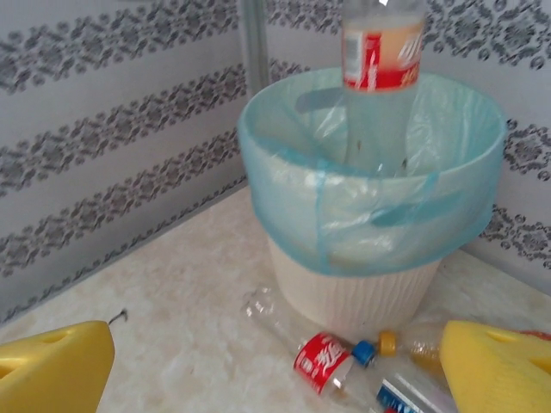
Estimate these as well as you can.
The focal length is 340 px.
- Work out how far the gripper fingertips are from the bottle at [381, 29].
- Around 235 millimeters
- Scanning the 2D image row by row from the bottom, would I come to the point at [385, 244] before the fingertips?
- No
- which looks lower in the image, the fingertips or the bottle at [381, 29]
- The fingertips
